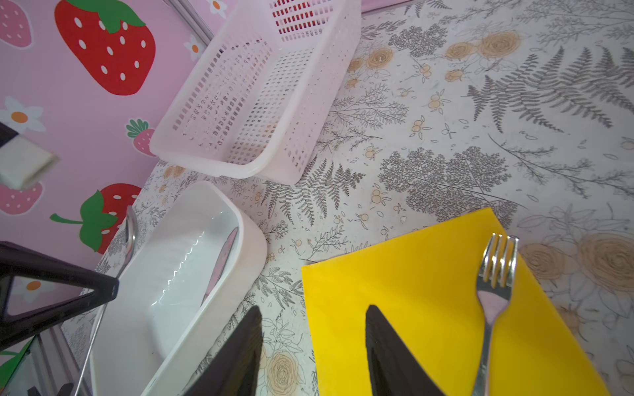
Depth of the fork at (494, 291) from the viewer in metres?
0.179 m
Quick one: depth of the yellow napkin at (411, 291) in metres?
0.205 m
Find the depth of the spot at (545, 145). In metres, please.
0.206 m
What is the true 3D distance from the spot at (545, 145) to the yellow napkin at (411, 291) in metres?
0.178 m
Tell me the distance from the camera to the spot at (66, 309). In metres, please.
0.167 m
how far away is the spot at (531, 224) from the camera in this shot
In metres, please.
0.188 m
